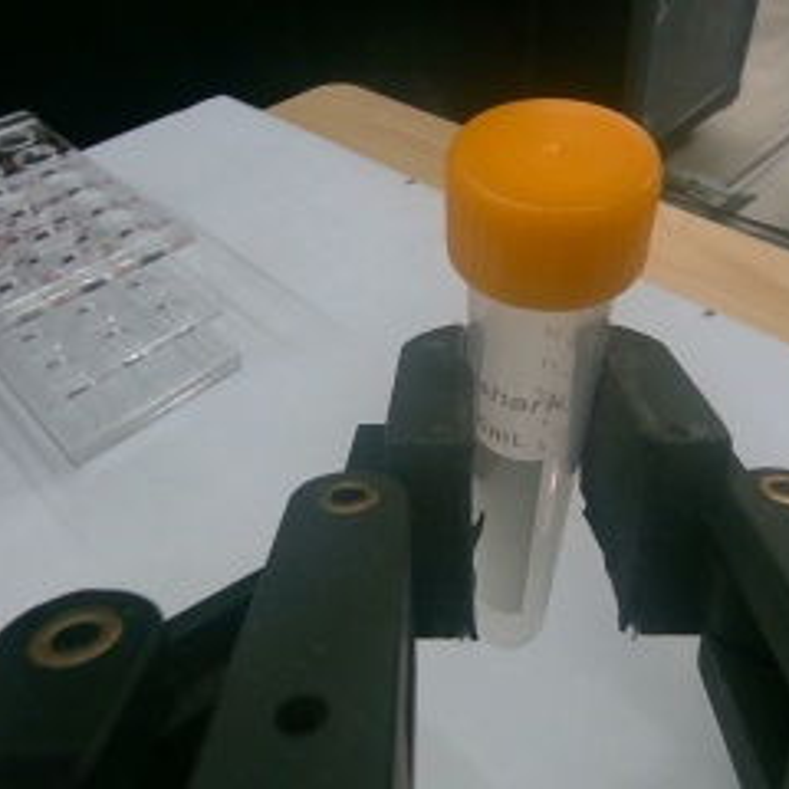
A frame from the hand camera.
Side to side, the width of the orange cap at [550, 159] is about 2 cm.
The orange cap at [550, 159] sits 6 cm from the camera.
